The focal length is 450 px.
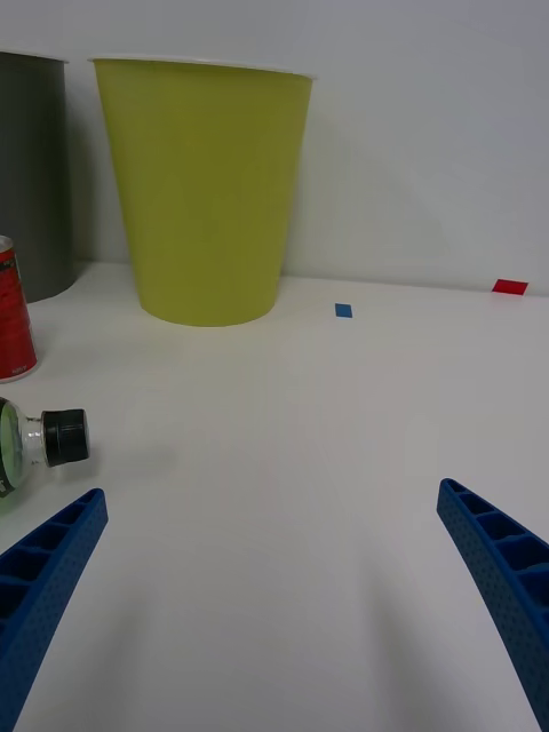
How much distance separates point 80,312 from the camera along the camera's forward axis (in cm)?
47.2

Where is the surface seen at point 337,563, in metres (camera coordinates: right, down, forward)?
(0.035, 0.104, 0.237)

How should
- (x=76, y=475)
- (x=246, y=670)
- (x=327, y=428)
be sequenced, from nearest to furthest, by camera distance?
1. (x=246, y=670)
2. (x=76, y=475)
3. (x=327, y=428)

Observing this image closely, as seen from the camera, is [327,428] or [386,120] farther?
[386,120]

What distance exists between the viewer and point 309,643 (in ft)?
0.660

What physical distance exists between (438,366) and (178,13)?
453mm

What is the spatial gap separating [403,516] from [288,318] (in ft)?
0.905

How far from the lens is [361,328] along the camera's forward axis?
0.487 meters

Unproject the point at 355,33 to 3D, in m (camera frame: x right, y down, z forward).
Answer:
(0.087, -0.355, 0.472)

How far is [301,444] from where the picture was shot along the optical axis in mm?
318

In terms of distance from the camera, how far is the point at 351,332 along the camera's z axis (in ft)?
1.573

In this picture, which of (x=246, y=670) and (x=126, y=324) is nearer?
(x=246, y=670)

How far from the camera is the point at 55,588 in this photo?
110 mm

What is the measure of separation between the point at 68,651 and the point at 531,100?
65.1cm

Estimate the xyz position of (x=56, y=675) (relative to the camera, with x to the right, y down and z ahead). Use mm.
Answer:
(-89, 127, 183)

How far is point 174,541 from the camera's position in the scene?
0.242m

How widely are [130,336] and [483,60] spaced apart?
18.85 inches

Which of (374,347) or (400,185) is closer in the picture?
(374,347)

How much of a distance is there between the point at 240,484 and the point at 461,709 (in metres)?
0.154

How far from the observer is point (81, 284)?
537 mm

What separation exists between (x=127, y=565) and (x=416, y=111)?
541 millimetres

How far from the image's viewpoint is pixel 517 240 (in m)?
0.590

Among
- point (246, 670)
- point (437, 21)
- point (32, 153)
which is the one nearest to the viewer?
point (246, 670)
